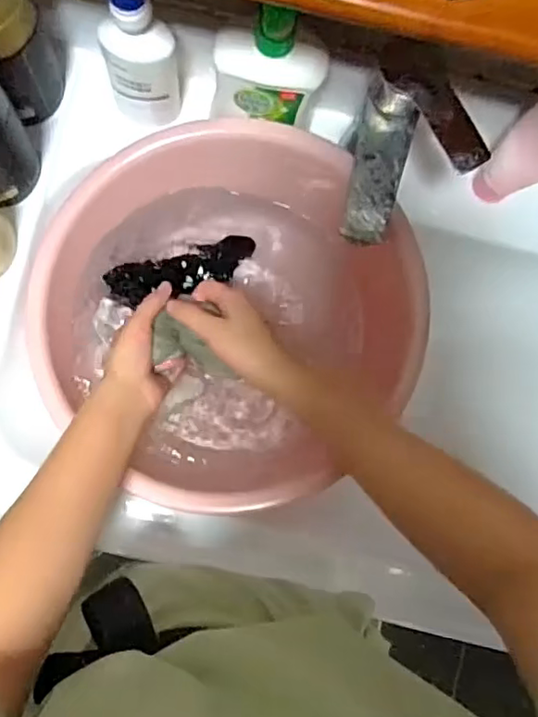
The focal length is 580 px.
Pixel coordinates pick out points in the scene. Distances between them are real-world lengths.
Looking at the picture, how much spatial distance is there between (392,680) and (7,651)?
213mm

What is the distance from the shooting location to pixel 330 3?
31.6 centimetres

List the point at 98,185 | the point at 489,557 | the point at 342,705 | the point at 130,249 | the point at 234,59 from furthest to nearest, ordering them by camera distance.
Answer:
the point at 130,249
the point at 98,185
the point at 234,59
the point at 489,557
the point at 342,705

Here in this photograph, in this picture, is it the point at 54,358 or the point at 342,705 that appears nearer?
the point at 342,705

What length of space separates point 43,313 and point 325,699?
1.290 feet

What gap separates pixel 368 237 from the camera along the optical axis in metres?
0.490

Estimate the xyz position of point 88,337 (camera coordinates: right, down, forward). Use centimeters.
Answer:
(-18.4, -2.1, 57.1)

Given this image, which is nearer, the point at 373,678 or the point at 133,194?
the point at 373,678

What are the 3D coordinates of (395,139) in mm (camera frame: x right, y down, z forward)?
(102, -180, 494)

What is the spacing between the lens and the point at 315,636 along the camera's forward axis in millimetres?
371

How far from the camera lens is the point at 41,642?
0.333m

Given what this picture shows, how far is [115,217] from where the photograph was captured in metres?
0.564

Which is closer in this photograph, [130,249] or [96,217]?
[96,217]

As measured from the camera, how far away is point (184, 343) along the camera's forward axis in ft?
1.610

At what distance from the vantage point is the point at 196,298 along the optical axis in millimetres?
496

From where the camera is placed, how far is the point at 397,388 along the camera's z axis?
1.634 ft

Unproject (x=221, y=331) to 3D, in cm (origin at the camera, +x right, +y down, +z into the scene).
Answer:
(-3.9, -2.2, 46.1)

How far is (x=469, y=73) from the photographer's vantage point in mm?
537

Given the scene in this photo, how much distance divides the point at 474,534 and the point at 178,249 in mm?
368

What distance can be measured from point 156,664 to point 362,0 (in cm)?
38.0

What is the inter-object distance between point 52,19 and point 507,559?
582 mm

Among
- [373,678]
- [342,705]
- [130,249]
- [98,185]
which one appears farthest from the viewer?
[130,249]

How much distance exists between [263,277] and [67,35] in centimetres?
30.6
